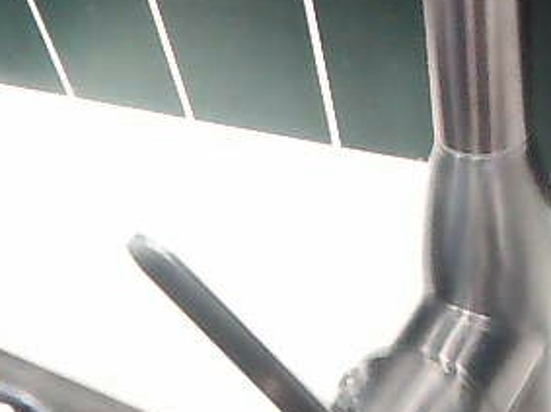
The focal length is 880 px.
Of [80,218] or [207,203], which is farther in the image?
[80,218]

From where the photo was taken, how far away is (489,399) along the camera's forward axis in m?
0.253

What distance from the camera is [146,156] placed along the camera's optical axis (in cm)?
44.4

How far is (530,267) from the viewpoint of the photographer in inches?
9.87

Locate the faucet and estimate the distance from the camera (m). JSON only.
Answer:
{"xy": [472, 148], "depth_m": 0.230}

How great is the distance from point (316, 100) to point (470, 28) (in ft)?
0.538

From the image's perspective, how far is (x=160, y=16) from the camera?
38.0cm

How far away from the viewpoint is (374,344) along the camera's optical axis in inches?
14.66

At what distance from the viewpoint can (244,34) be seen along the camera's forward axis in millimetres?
363

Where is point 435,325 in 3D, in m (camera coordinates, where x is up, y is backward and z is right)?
(-0.034, -0.260, 0.045)

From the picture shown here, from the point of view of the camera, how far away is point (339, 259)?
1.327 ft

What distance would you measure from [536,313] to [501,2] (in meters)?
0.099

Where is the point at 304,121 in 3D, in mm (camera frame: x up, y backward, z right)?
(36, -381, 12)

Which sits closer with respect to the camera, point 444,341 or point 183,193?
point 444,341

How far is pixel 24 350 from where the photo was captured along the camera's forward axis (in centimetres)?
40.9

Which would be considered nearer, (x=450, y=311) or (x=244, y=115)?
(x=450, y=311)

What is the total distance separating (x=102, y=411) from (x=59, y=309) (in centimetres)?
7.4

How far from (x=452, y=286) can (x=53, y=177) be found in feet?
0.971
